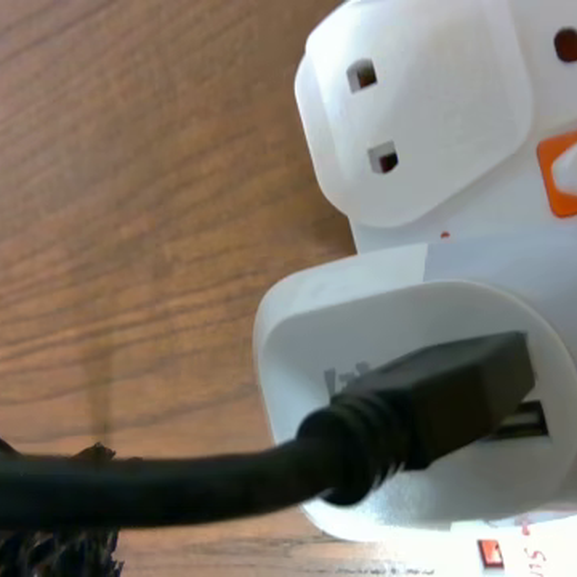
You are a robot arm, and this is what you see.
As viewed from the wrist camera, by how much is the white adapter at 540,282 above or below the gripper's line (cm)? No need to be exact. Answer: The tool-frame vertical offset from the gripper line to the white adapter at 540,282 comes out to 4 cm up.
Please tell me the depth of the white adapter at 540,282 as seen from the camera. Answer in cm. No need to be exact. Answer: The camera sees the white adapter at 540,282 at a depth of 7 cm.
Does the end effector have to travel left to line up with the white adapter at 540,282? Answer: no
